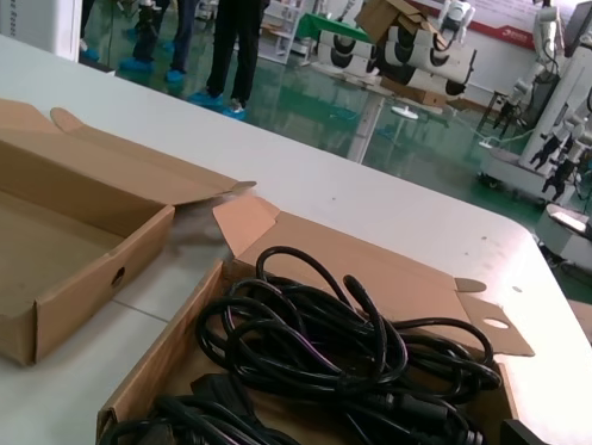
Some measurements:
Q: Checking: how far is the empty box at (45, 240) from my camera right now? No need to be exact.
A: The empty box at (45, 240) sits about 422 mm away.
Q: Is the distance from the camera to the spot at (363, 178) smaller than the distance from the camera to the spot at (107, 323)? Yes or no?
A: No.
Q: Quick check: how far is the spot at (363, 178) from the empty box at (45, 240)? No need to be exact.
A: Roughly 491 mm in a straight line.
Q: How far is the spot at (57, 437) from me, looking through this camera? No need to be exact.
A: Somewhere near 272 mm.
Q: How far is the spot at (490, 167) from me, looking through this camera? No need to be exact.
A: Roughly 2623 mm.
